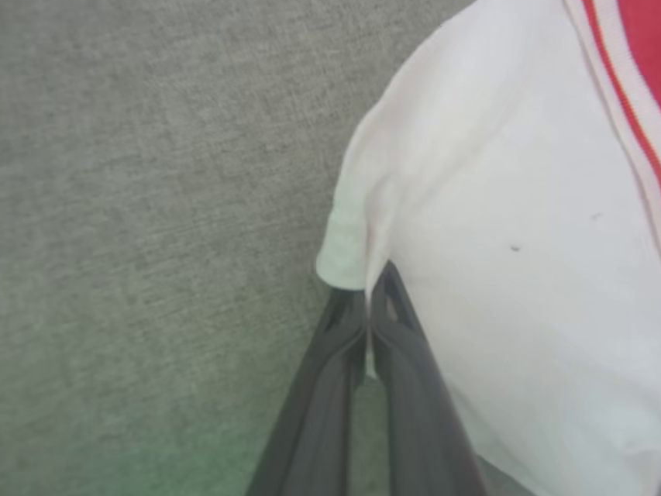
Please identify which of the surface at (x=394, y=346) and the surface at (x=592, y=104) is nearest the camera.
In the comparison between the surface at (x=394, y=346) and the surface at (x=592, y=104), the closer to the camera is the surface at (x=394, y=346).

Give the 3D distance separating the surface at (x=497, y=132) and the surface at (x=84, y=248).
Taking depth into account, the surface at (x=497, y=132) and the surface at (x=84, y=248) are 0.11 m apart.

I need to know if the surface at (x=84, y=248) is closer than 0.19 m to the camera.
Yep

In this picture, how far from the camera is the surface at (x=29, y=297)?
The surface at (x=29, y=297) is at a depth of 0.10 m.

Say the depth of the surface at (x=263, y=291).
The estimated depth of the surface at (x=263, y=291) from the camera is 0.10 m.

Range to the surface at (x=497, y=132)?
The surface at (x=497, y=132) lies at roughly 0.10 m from the camera.

What's the distance from my viewpoint to the surface at (x=630, y=307)?
Along the camera's viewing axis, the surface at (x=630, y=307) is 0.10 m out.

